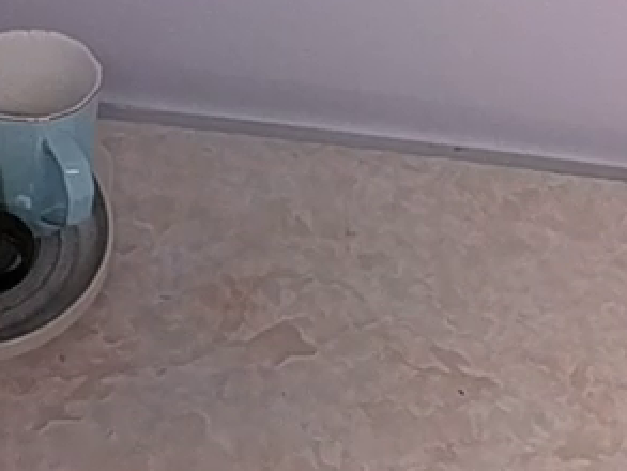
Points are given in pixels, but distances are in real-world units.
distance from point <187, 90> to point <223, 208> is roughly 4.8in
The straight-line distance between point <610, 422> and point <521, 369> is 2.9in.
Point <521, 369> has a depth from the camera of 19.7in.
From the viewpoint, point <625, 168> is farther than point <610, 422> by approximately 8.7in.
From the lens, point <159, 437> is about 16.1in away.
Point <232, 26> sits 21.9in from the camera.
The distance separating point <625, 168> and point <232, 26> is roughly 16.2in.
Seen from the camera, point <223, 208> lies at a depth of 21.0in.
